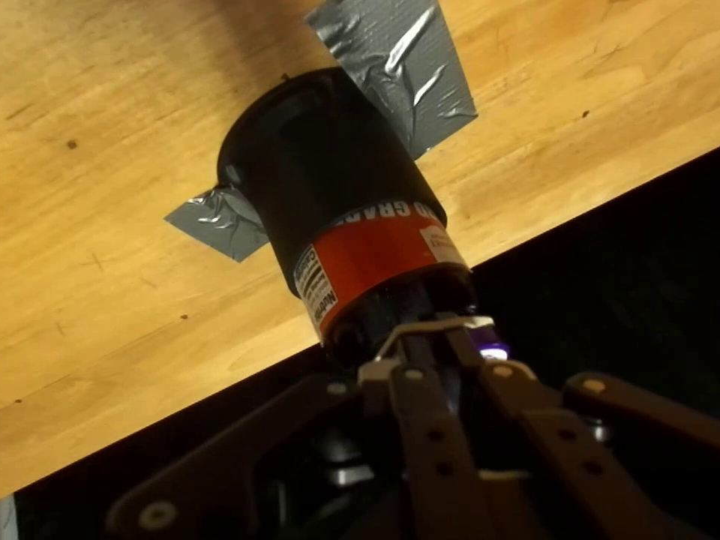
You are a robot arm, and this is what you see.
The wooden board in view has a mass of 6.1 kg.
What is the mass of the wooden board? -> 6.1 kg
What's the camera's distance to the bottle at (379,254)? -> Around 21.5 centimetres.
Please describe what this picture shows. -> A robotic gripper is positioned at a dark bottle with an orange-red label, which sits in a black cylindrical holder secured with grey tape to a wooden surface.
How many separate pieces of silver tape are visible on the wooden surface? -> Two pieces
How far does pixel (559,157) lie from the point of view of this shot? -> Around 39.9 centimetres.
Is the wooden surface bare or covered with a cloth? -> Bare
